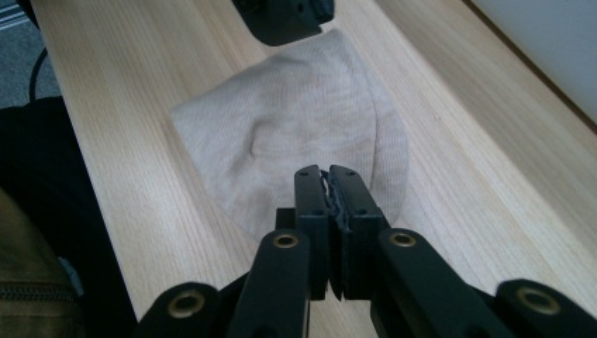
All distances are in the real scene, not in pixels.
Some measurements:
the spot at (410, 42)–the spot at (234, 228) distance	13 cm
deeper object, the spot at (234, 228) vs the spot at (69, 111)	the spot at (69, 111)
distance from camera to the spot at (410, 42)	17 cm
